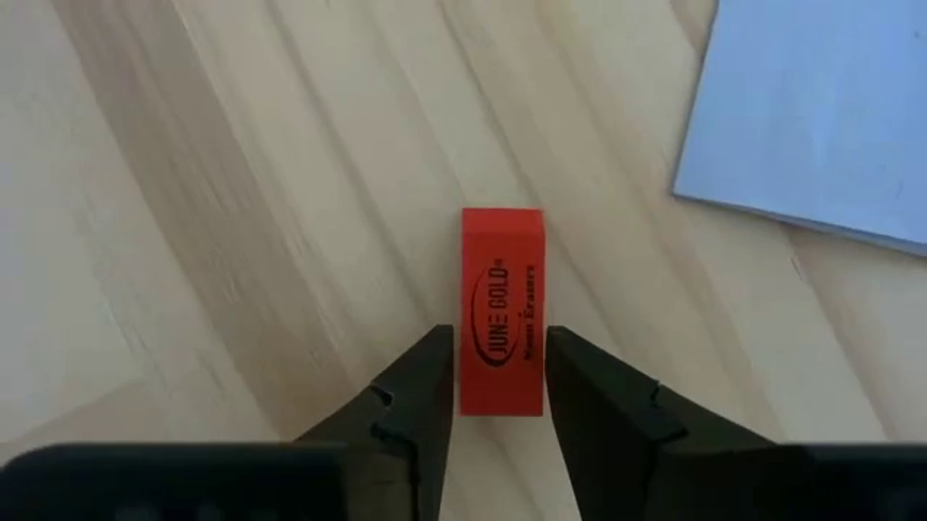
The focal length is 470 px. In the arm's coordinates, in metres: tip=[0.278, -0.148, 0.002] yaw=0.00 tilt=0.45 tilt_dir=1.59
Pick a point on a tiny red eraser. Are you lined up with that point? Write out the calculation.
Tiny red eraser: pixel (503, 290)
Spot straight below the gripper: (505, 343)
Offset right in the image ~ -0.001 m
Offset up in the image ~ 0.012 m
Image right, in the arm's axes = (cos(yaw), sin(yaw)) = (cos(0.00), sin(0.00)) = (1.000, 0.000)
Image up, in the arm's axes = (-sin(yaw), cos(yaw)) = (0.000, 1.000)
Move = offset right * image right + offset up * image up = -0.001 * (1.000, 0.000) + 0.012 * (0.000, 1.000) = (-0.001, 0.012) m
New position = tip + move = (0.278, -0.148) + (-0.001, 0.012) = (0.277, -0.136) m
Distance to move = sqrt((-0.001)**2 + 0.012**2) = 0.012 m
Lined up (within 0.02 m)? 0.012 < 0.02, so yes
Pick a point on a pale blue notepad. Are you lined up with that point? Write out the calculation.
Pale blue notepad: pixel (826, 116)
Spot straight below the gripper: (505, 343)
Offset right in the image ~ 0.089 m
Offset up in the image ~ 0.061 m
Image right, in the arm's axes = (cos(yaw), sin(yaw)) = (cos(0.00), sin(0.00)) = (1.000, 0.000)
Image up, in the arm's axes = (-sin(yaw), cos(yaw)) = (0.000, 1.000)
Move = offset right * image right + offset up * image up = 0.089 * (1.000, 0.000) + 0.061 * (0.000, 1.000) = (0.089, 0.061) m
New position = tip + move = (0.278, -0.148) + (0.089, 0.061) = (0.367, -0.087) m
Distance to move = sqrt(0.089**2 + 0.061**2) = 0.108 m
Lined up (within 0.02 m)? 0.108 >= 0.02, so no
